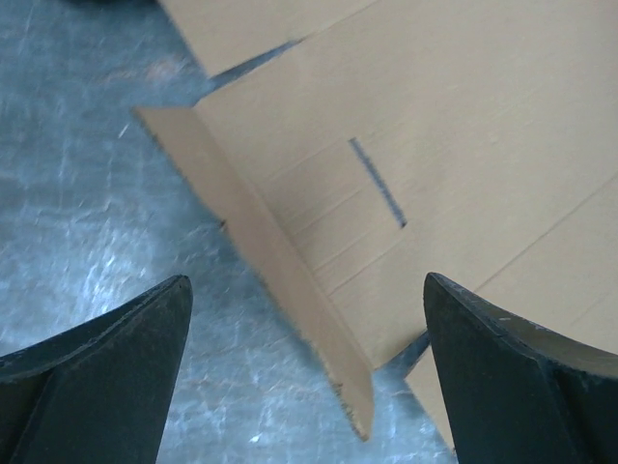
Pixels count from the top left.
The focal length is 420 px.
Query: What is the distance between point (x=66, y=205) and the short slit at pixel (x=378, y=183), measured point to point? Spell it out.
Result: Sixteen centimetres
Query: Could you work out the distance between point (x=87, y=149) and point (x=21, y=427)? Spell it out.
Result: Seventeen centimetres
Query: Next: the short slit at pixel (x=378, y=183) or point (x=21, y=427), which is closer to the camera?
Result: Point (x=21, y=427)
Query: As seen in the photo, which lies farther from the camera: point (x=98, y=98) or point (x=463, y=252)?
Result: Point (x=463, y=252)
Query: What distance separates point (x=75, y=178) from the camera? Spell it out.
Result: Twenty centimetres
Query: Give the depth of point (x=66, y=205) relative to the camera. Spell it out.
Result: Twenty centimetres
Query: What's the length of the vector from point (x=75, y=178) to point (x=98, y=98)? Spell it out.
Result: Four centimetres
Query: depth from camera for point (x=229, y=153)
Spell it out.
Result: Twenty-two centimetres
